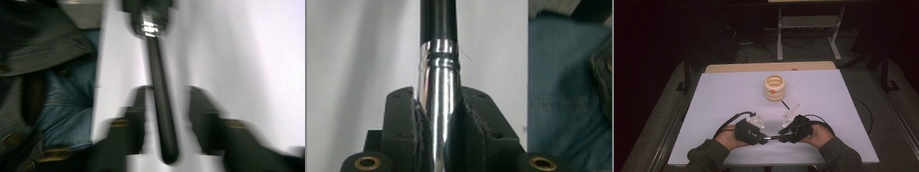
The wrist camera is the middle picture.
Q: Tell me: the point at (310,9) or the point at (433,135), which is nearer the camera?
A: the point at (433,135)
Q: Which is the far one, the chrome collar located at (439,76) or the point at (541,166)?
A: the chrome collar located at (439,76)
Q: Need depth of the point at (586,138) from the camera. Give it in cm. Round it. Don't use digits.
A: twenty-eight centimetres
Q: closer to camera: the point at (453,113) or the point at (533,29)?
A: the point at (453,113)
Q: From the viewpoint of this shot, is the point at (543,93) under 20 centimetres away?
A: no
